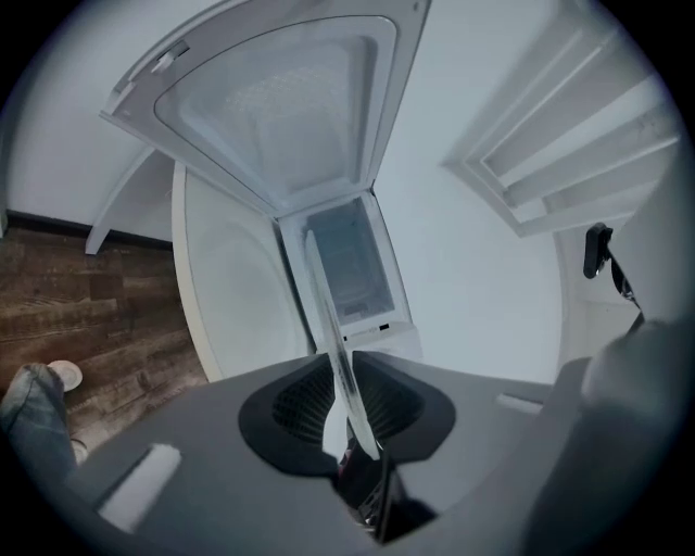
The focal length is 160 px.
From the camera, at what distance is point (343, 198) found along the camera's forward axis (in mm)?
355

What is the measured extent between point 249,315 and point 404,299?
313 millimetres

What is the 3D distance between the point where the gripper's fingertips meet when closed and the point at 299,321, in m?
0.28

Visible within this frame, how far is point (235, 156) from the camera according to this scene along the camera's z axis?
0.14m

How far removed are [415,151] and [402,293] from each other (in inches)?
26.26

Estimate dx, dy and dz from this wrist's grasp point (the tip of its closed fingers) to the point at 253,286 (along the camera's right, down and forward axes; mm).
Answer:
(-152, -38, 124)

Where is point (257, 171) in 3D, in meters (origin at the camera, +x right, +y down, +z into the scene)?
(-0.124, -0.148, 0.190)

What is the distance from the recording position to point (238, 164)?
0.517 ft

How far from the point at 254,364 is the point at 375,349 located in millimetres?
244

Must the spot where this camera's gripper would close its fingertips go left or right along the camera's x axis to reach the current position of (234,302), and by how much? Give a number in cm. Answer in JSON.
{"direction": "left", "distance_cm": 15.0}

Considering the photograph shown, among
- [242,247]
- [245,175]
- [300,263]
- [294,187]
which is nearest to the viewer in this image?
[245,175]

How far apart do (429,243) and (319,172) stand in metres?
0.66

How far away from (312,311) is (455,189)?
945 millimetres

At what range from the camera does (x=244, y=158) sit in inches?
6.14

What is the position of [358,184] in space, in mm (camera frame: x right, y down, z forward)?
(25, -190, 310)

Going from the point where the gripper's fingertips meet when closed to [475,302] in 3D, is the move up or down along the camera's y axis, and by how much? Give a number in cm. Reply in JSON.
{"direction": "down", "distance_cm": 8.6}

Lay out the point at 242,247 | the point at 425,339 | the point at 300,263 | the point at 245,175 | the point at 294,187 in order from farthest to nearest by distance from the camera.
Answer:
the point at 425,339, the point at 300,263, the point at 294,187, the point at 242,247, the point at 245,175

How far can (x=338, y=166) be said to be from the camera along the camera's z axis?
0.820 ft

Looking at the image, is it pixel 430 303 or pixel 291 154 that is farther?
pixel 430 303

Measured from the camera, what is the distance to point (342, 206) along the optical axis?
393mm

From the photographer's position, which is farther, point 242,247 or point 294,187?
point 294,187

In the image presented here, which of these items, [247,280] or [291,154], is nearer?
[291,154]

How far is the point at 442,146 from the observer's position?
0.57m

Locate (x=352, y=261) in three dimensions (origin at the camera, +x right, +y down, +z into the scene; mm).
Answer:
(21, -57, 617)

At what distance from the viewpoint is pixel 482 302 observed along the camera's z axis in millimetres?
734

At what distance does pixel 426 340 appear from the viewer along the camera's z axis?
28.87 inches

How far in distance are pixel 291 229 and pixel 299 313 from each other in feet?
0.65
